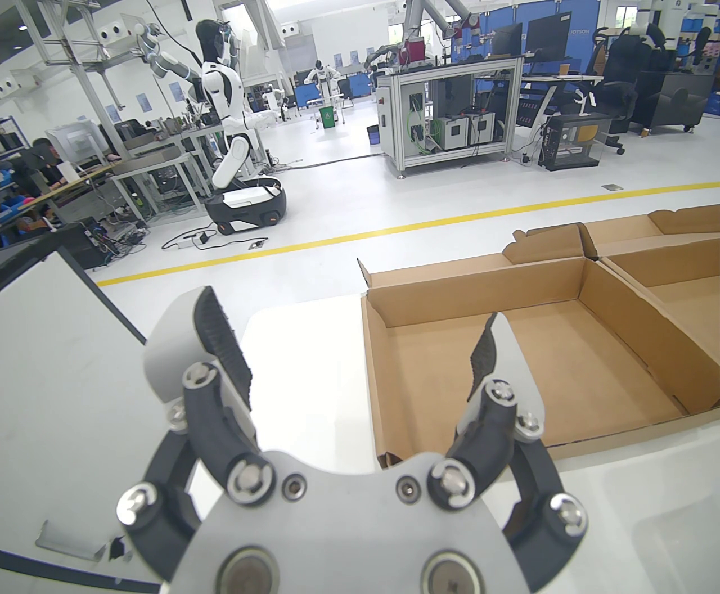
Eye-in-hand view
> How far off is the spot at (x=379, y=158) from whoever took this picture in metres? Digits only.
3.47
> So how far away from us is the spot at (x=315, y=248) in this picture in metres? Digits only.
2.04
> What distance is the spot at (x=523, y=41) from the camera at in metres? Digits only.
2.43
> camera to the spot at (x=162, y=176) distance pls
Use metres. Digits only.
3.39
